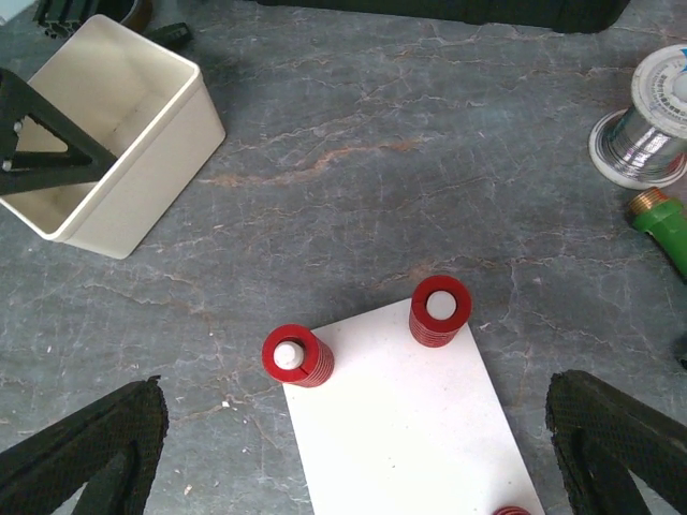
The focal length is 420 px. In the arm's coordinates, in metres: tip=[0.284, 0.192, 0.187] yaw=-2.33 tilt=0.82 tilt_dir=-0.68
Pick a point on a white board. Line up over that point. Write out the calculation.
White board: at (404, 435)
Going straight down, the gripper lands at: (372, 403)
Error right in the image: about 0.017 m
Error up in the image: about -0.018 m
Image right, in the arm's axes = (cos(yaw), sin(yaw)) = (cos(-2.33), sin(-2.33)) = (-0.688, -0.725)
Image up, in the arm's axes = (-sin(yaw), cos(yaw)) = (0.725, -0.688)
Move = error right * image right + error up * image up = 0.017 * (-0.688, -0.725) + (-0.018) * (0.725, -0.688) = (-0.025, 0.000) m
Goal = tip + move = (0.284, 0.192) + (-0.025, 0.000) = (0.259, 0.192) m
Distance to move = sqrt((-0.025)^2 + 0.000^2) = 0.025 m
Lined up already (within 0.02 m)? 0.025 >= 0.02, so no
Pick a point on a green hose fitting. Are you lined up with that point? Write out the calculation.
Green hose fitting: at (659, 217)
Going straight down, the gripper lands at: (372, 403)
Error right in the image: about 0.177 m
Error up in the image: about 0.105 m
Image right, in the arm's axes = (cos(yaw), sin(yaw)) = (cos(-2.33), sin(-2.33)) = (-0.688, -0.725)
Image up, in the arm's axes = (-sin(yaw), cos(yaw)) = (0.725, -0.688)
Move = error right * image right + error up * image up = 0.177 * (-0.688, -0.725) + 0.105 * (0.725, -0.688) = (-0.046, -0.201) m
Goal = tip + move = (0.284, 0.192) + (-0.046, -0.201) = (0.238, -0.009) m
Distance to move = sqrt((-0.046)^2 + (-0.201)^2) = 0.206 m
Lined up (within 0.02 m)? 0.206 >= 0.02, so no
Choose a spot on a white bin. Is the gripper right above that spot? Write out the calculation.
White bin: at (140, 97)
Going straight down, the gripper lands at: (372, 403)
Error right in the image: about -0.189 m
Error up in the image: about 0.241 m
Image right, in the arm's axes = (cos(yaw), sin(yaw)) = (cos(-2.33), sin(-2.33)) = (-0.688, -0.725)
Image up, in the arm's axes = (-sin(yaw), cos(yaw)) = (0.725, -0.688)
Move = error right * image right + error up * image up = -0.189 * (-0.688, -0.725) + 0.241 * (0.725, -0.688) = (0.305, -0.029) m
Goal = tip + move = (0.284, 0.192) + (0.305, -0.029) = (0.589, 0.163) m
Distance to move = sqrt(0.305^2 + (-0.029)^2) = 0.306 m
Lined up (within 0.02 m)? 0.306 >= 0.02, so no
